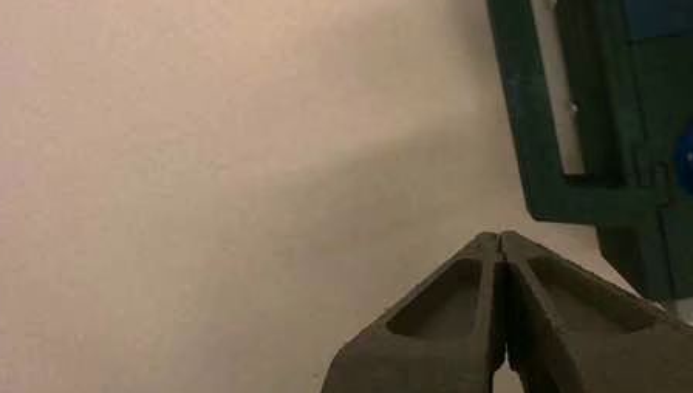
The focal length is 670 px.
pixel (480, 88) range from camera: 32.5 cm
pixel (480, 88)–pixel (399, 37) distance: 4.7 cm
distance between pixel (611, 70) and pixel (280, 262): 19.3 cm
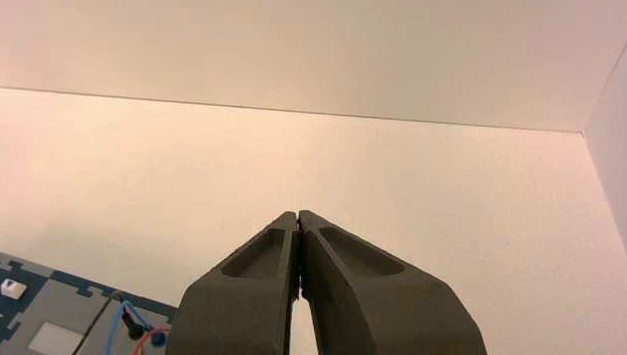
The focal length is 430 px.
pixel (501, 16) range from camera: 53.9 cm
pixel (110, 168)–pixel (228, 48) distance: 25.5 cm
distance between pixel (561, 62) and pixel (501, 16): 10.5 cm
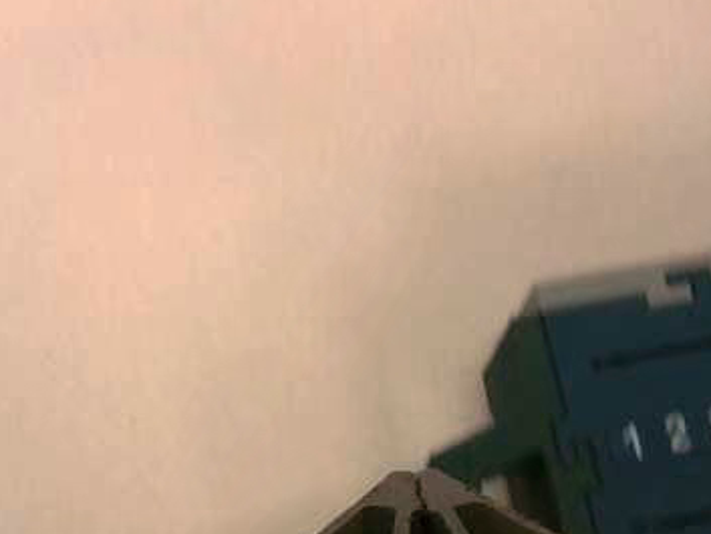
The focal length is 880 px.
pixel (409, 387) range from camera: 38.0 cm
pixel (526, 422)–pixel (13, 115) distance: 29.5 cm
distance between pixel (526, 15) and pixel (61, 83): 23.4 cm
